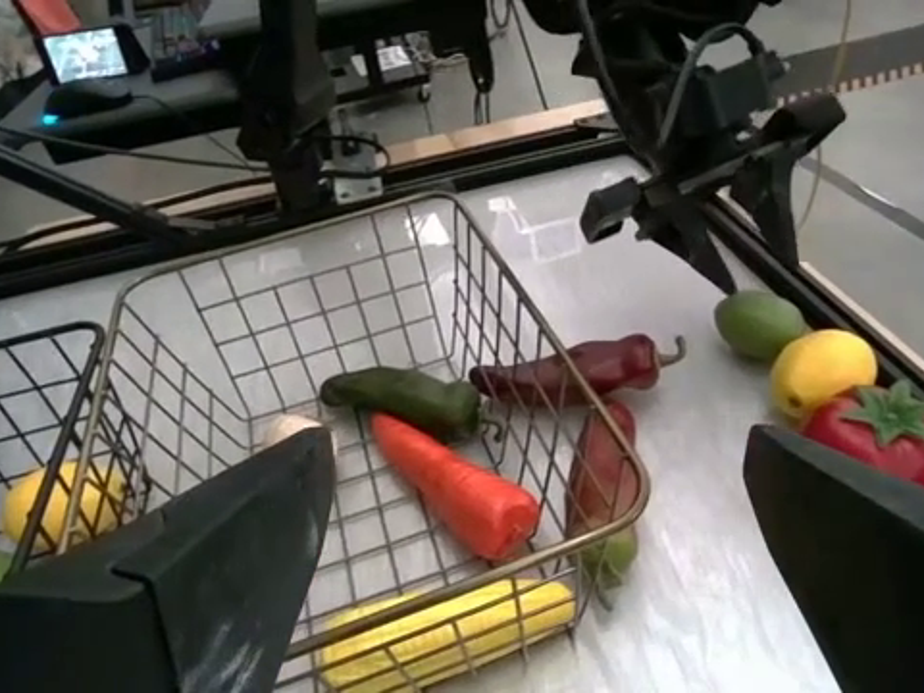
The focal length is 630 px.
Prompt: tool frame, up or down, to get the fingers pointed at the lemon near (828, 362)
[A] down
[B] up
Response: A

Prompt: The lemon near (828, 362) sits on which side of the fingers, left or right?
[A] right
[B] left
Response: A

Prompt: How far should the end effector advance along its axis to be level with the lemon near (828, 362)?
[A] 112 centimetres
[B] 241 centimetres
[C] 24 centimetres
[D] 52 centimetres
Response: C

